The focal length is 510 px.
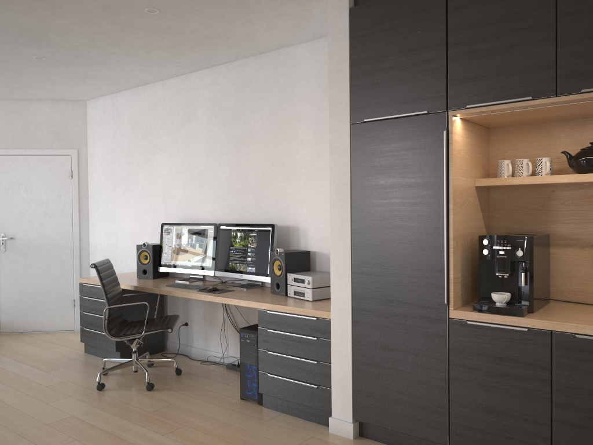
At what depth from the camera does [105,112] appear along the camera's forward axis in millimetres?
5763

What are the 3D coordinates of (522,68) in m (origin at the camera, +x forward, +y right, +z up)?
(2.47, 1.09, 0.74)

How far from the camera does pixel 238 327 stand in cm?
454

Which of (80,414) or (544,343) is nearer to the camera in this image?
(544,343)

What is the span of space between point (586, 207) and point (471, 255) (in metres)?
0.68

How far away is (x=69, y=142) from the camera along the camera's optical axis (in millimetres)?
5986

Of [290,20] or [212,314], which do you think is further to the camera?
[212,314]

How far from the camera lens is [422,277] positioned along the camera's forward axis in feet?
9.23

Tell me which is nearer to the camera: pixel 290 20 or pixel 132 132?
pixel 290 20

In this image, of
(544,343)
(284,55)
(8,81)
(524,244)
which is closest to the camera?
(544,343)

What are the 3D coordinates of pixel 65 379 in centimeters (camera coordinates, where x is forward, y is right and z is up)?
(428, -192, -131)

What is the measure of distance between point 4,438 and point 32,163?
144 inches

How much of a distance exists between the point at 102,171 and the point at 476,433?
4757 millimetres

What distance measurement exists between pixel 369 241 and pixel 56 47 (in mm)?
2955

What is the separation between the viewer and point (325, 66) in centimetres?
390

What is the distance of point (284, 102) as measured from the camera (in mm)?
4158

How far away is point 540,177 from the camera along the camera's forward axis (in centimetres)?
274

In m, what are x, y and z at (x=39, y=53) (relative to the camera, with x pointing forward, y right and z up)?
(4.20, -2.10, 1.39)

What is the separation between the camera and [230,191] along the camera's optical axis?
4560mm

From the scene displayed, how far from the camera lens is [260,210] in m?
4.35

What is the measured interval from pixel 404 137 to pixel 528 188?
0.83m

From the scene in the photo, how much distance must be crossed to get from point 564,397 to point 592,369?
189 millimetres

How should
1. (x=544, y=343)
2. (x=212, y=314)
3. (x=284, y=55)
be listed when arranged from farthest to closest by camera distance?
(x=212, y=314) > (x=284, y=55) > (x=544, y=343)
